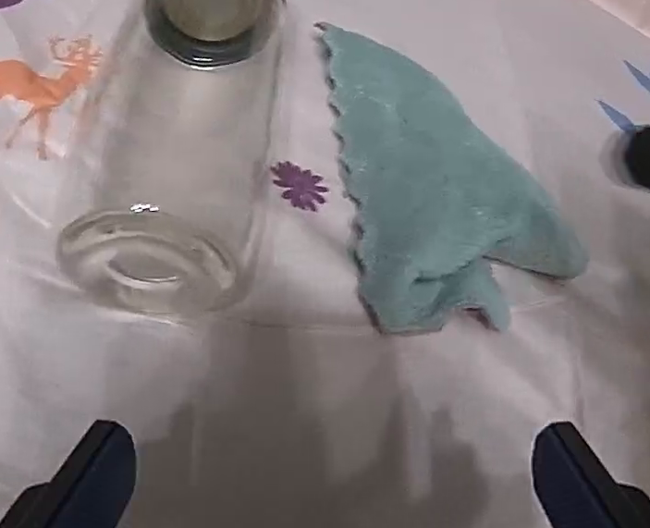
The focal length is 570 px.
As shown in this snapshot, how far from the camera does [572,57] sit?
0.393 meters

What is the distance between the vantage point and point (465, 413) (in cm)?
19.5

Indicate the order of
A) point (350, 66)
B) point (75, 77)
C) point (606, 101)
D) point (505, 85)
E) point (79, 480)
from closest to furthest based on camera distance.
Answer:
point (79, 480), point (75, 77), point (350, 66), point (505, 85), point (606, 101)

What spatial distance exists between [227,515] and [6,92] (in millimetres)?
184

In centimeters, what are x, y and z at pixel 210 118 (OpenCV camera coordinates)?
(-4.9, -6.2, 23.2)

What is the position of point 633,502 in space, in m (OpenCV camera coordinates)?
(0.052, 0.040, 0.079)

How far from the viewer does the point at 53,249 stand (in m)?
0.176

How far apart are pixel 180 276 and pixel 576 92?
321 mm

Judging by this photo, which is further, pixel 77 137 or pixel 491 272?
pixel 491 272

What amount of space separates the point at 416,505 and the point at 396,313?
0.066m

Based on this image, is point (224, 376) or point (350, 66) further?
point (350, 66)

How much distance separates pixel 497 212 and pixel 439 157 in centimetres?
3.5

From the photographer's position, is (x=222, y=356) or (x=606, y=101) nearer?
(x=222, y=356)

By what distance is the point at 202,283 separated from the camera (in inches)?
6.53

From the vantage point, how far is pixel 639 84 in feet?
1.375

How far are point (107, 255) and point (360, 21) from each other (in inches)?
8.77

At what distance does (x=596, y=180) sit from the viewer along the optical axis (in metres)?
0.308

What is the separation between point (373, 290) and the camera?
0.199 metres

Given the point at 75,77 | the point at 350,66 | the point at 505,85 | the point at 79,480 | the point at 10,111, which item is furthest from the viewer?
the point at 505,85

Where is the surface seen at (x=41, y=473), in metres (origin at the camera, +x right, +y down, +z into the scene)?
(-0.080, 0.058, 0.137)

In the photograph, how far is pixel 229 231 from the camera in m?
0.206

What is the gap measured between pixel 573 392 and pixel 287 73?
19.6 cm

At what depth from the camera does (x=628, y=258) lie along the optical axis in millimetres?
280
